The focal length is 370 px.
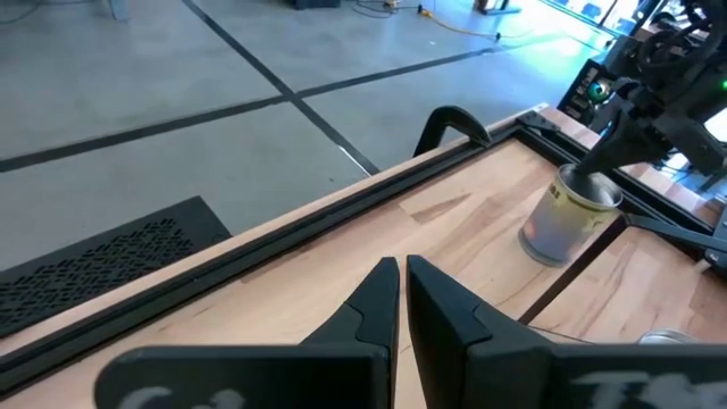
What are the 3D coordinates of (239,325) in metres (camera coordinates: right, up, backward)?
(-0.107, -0.098, -0.307)

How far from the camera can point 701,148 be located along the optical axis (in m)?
0.290

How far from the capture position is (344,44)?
2829 millimetres

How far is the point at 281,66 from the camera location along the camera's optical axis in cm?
239.7

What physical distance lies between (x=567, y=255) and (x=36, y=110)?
7.251ft

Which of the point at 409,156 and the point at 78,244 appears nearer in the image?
the point at 78,244

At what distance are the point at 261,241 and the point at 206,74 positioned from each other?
7.084 ft

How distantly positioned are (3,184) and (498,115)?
2.600 m

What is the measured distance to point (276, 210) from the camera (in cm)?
154.1

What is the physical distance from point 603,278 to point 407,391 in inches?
11.46

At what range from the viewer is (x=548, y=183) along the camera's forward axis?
54.8 cm

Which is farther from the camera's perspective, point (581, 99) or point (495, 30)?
point (495, 30)

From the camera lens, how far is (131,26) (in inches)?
93.43

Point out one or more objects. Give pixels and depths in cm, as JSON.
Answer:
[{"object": "grey can", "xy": [565, 216], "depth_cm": 38.9}]

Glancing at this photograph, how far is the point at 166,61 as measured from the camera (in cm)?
216.9

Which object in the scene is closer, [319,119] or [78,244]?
[78,244]

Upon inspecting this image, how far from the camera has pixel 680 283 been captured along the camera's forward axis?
458 millimetres

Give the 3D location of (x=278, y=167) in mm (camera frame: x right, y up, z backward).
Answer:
(-414, 190, -1726)
